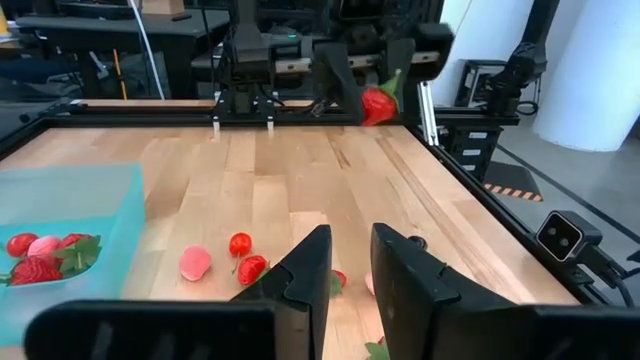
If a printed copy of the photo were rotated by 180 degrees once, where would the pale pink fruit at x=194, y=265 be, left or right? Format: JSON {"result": "right"}
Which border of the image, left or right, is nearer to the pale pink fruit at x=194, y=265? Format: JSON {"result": "left"}
